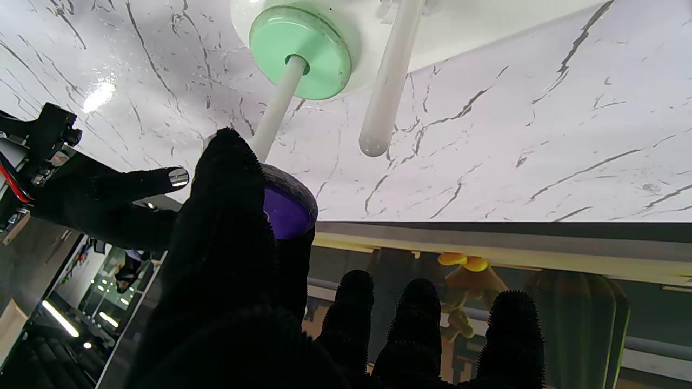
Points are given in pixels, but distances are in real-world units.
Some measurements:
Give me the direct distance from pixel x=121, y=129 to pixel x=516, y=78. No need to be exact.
52cm
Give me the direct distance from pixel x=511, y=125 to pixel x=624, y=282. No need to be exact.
43cm
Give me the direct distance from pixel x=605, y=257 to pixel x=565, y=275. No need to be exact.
6cm
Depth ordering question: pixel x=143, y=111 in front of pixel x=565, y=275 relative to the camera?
yes
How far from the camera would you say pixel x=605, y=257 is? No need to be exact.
47cm
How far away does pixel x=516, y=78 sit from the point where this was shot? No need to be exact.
19cm
